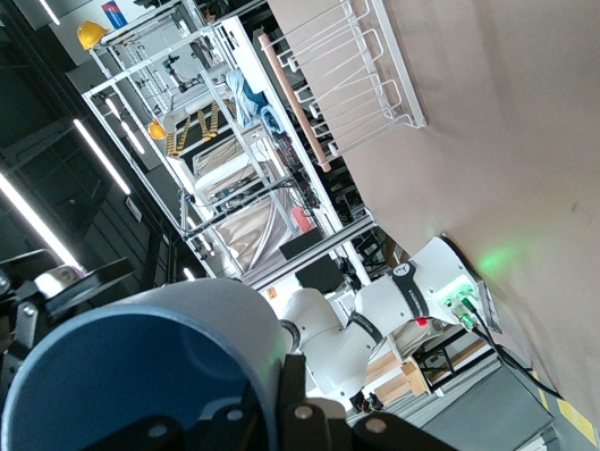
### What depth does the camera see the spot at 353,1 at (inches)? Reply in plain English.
The distance from the camera to the spot at 353,1 is 29.9 inches.

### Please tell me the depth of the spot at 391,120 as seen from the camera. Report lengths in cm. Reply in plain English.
The camera sees the spot at 391,120 at a depth of 88.1 centimeters.

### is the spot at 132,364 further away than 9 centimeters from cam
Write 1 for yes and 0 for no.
1

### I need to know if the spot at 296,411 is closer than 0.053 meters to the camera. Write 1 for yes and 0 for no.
0

